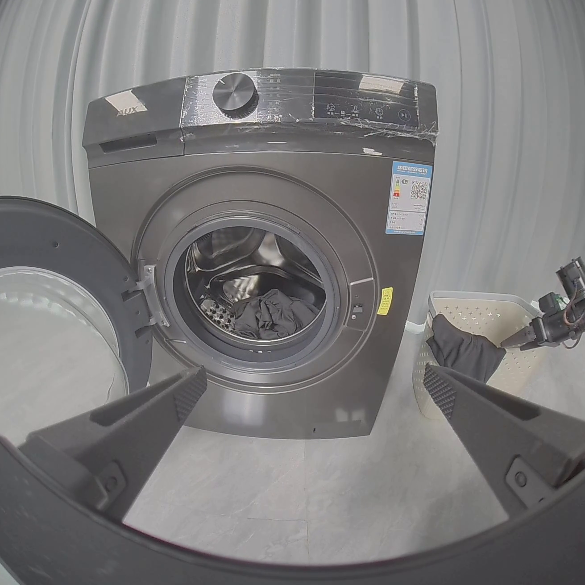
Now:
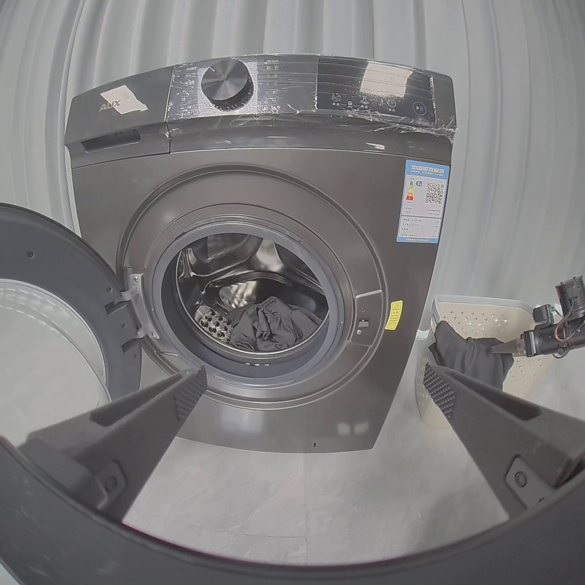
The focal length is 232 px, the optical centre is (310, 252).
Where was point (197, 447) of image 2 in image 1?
[201, 435]
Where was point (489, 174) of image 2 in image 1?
[481, 173]
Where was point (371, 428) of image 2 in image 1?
[367, 414]
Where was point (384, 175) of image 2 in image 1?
[373, 175]
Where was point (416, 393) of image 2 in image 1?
[414, 387]
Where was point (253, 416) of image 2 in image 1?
[254, 405]
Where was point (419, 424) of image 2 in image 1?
[415, 414]
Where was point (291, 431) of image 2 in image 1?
[292, 416]
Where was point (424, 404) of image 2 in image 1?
[422, 398]
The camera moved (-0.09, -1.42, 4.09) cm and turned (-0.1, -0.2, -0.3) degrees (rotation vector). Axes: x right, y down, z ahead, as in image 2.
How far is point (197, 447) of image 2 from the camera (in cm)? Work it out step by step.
Match in image 1: (201, 435)
Lens distortion: too large to triangulate
Estimated depth ≈ 48.9 cm
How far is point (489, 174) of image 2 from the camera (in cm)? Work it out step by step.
Match in image 1: (481, 173)
Lens distortion: too large to triangulate
Estimated depth ≈ 79.0 cm
